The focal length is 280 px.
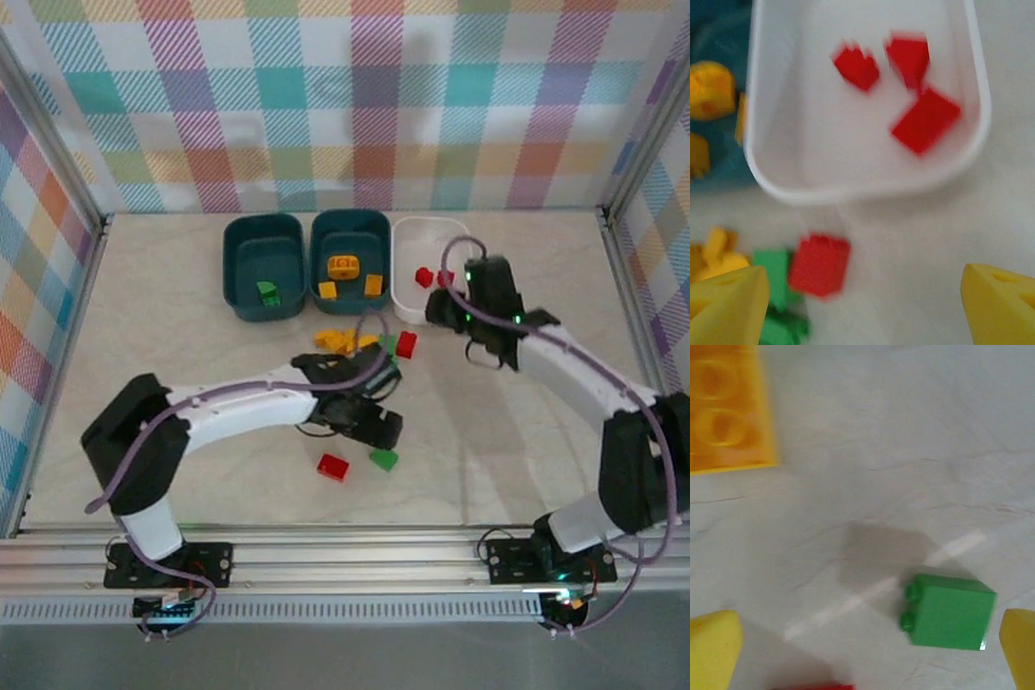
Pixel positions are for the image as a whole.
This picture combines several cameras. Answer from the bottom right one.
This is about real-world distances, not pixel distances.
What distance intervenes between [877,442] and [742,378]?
0.197 ft

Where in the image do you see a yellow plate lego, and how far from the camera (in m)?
(719, 413), 0.102 m

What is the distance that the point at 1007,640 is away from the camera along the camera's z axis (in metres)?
0.089

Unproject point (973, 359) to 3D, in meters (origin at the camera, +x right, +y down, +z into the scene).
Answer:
(0.052, -0.074, 0.130)

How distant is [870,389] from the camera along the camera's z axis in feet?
0.416

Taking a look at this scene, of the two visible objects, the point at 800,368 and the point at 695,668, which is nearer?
the point at 695,668

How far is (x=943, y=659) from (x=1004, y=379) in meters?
0.149

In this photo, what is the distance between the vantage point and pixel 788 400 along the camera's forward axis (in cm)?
12.4

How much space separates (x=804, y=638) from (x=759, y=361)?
131mm

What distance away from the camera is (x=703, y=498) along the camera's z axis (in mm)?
126

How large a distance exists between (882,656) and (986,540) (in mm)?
83

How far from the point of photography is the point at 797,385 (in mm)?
123

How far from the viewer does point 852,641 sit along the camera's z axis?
0.482 ft

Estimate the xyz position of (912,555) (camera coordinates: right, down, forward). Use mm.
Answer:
(25, 19, 143)

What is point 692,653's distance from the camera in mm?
70

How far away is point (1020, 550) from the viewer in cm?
15.0

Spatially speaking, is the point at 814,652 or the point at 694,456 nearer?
the point at 694,456

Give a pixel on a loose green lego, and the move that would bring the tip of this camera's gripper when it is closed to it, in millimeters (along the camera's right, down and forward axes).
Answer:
(948,611), offset (39, 10, 43)

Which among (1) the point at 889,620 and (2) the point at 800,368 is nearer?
(2) the point at 800,368
